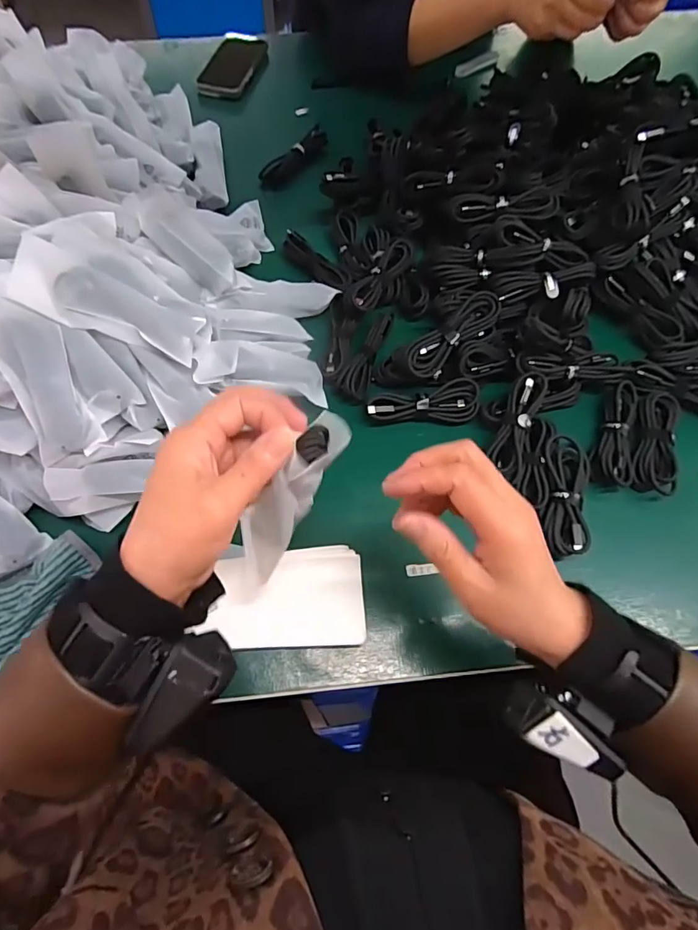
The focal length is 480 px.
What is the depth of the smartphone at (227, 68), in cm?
73.7
